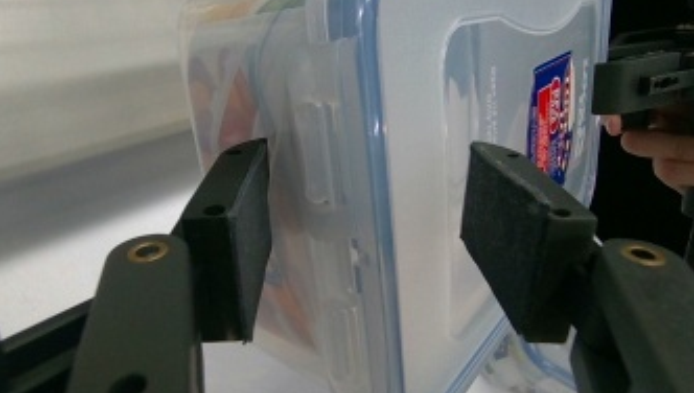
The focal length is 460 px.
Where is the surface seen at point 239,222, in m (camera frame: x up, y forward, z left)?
(-0.005, 0.083, 0.020)

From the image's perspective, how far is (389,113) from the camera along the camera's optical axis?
0.326 ft

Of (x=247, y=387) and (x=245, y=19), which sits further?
(x=247, y=387)

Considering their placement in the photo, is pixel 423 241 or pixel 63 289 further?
pixel 63 289

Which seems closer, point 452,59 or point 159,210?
point 452,59

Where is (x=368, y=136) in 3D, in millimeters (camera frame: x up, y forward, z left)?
(12, 92, -4)

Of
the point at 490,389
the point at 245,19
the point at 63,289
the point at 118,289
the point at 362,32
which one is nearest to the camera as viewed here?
the point at 118,289

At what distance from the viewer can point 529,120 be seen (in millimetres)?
188

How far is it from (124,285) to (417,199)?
7.3 centimetres

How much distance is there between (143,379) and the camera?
52 millimetres

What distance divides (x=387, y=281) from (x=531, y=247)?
0.107ft

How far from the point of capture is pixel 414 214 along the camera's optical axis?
0.388ft

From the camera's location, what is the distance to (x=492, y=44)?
5.95 inches

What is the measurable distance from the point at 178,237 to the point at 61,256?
0.163 m

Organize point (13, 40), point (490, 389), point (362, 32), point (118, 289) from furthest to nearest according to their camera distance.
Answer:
point (490, 389) → point (13, 40) → point (362, 32) → point (118, 289)

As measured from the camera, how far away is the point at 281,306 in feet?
0.452

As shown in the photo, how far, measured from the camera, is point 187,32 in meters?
0.143

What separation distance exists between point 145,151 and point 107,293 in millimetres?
213

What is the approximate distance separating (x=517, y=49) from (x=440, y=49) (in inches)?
2.66

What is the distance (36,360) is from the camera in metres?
0.068

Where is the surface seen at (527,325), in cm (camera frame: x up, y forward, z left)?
(-2.4, 8.7, -3.4)

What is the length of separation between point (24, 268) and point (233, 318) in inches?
6.44

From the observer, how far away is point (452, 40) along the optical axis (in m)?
0.123
